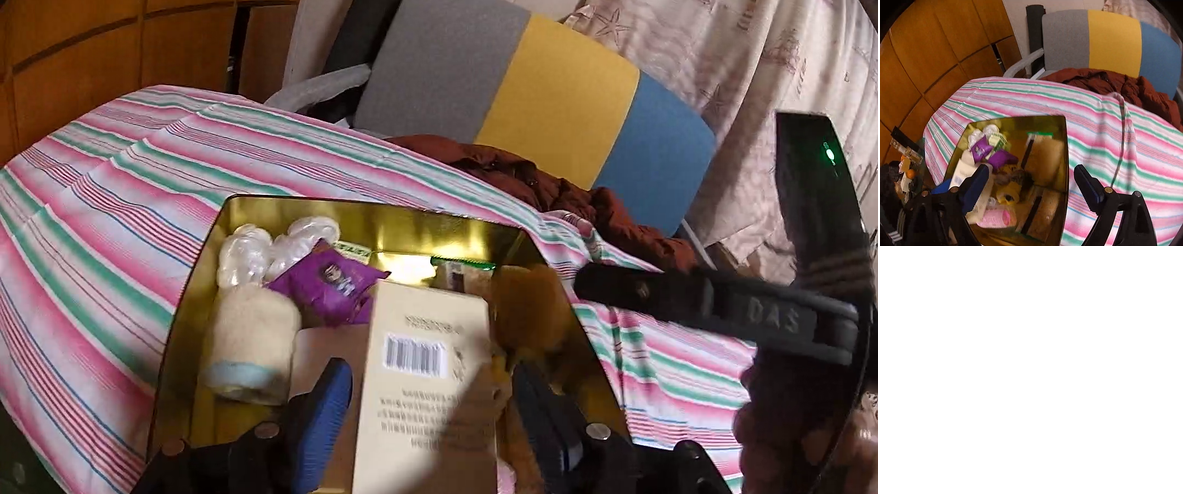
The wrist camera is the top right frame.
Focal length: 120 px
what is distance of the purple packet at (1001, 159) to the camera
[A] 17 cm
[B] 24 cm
B
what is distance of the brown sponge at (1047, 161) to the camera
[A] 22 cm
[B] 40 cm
A
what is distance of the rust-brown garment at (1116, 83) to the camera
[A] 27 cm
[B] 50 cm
B
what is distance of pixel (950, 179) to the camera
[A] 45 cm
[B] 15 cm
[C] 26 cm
B
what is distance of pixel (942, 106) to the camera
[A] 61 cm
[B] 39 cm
A
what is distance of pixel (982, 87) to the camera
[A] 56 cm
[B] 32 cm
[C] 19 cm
A
